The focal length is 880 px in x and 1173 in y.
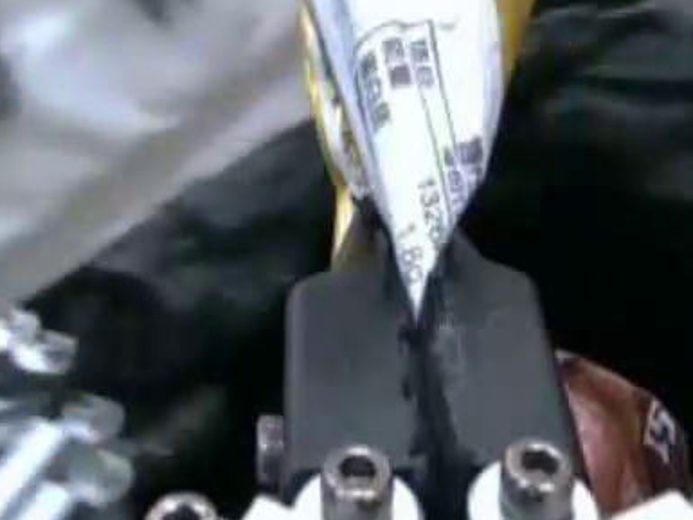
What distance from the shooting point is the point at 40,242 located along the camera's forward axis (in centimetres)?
45.6

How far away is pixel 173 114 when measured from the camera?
1.520 feet

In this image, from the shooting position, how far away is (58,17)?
1.387ft

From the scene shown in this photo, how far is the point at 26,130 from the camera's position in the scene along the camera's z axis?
428 millimetres

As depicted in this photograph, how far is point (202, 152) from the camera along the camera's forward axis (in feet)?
1.61

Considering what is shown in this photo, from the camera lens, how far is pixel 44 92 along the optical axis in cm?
42.8

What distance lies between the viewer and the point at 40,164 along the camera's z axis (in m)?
0.44
